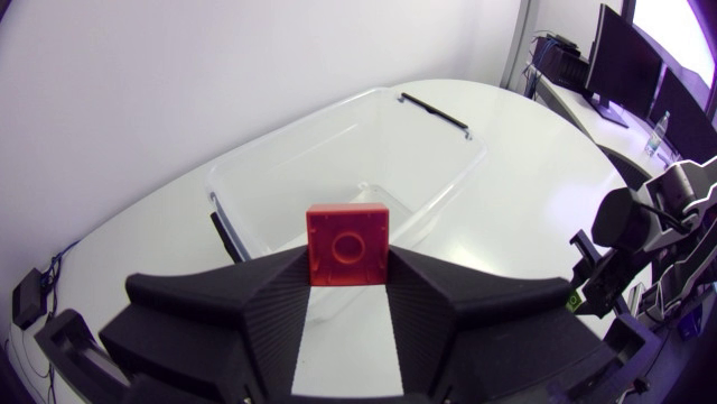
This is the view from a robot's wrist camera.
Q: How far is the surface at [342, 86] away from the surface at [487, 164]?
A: 41.6 cm
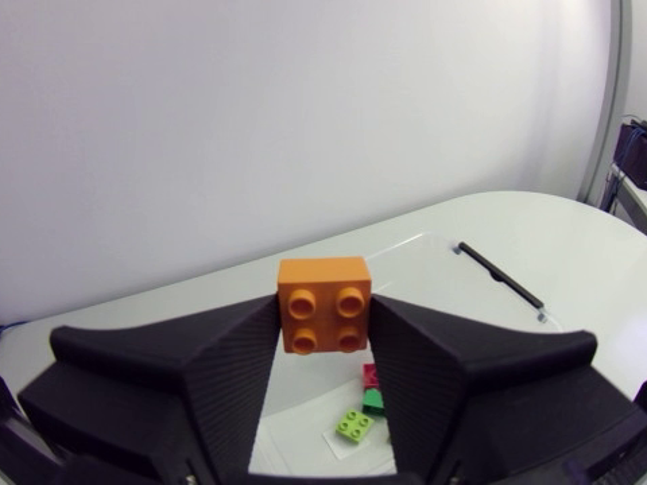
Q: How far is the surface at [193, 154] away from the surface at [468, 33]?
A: 57.5 cm
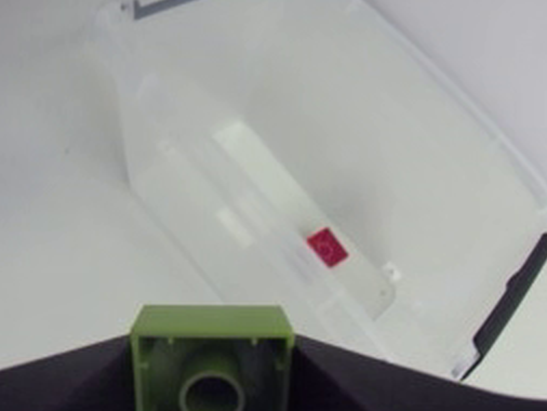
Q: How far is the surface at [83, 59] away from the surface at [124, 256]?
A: 22.5 cm
